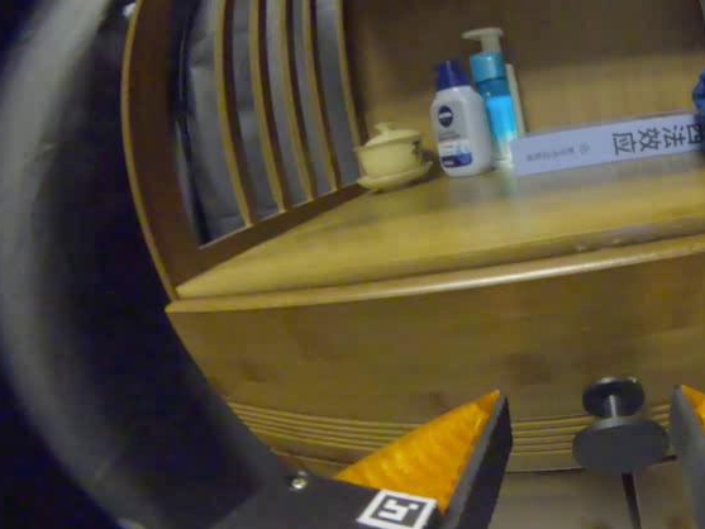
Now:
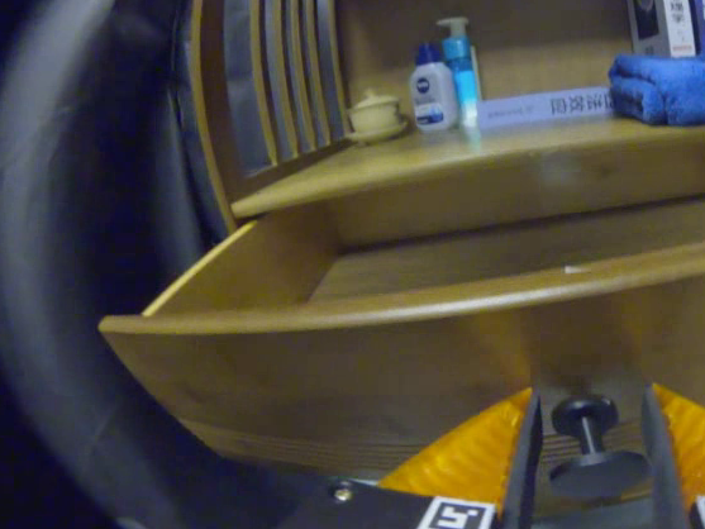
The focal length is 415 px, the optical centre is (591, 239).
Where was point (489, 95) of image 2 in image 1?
[533, 128]
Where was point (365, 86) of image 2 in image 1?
[380, 118]
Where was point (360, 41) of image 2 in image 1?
[375, 62]
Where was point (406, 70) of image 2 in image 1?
[427, 96]
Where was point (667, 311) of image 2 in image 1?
moved
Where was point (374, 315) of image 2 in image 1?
moved
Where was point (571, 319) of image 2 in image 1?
moved
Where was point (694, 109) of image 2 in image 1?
out of view
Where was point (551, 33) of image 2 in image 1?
[608, 46]
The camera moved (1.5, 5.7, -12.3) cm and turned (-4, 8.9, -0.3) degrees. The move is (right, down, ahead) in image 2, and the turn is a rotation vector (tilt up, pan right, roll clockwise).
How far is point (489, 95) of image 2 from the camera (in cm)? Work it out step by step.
Same point in image 1: (533, 128)
Lens distortion: too large to triangulate
Estimated depth: about 56.6 cm
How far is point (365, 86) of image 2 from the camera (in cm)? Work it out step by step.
Same point in image 1: (380, 118)
Lens distortion: too large to triangulate
Estimated depth: about 52.4 cm
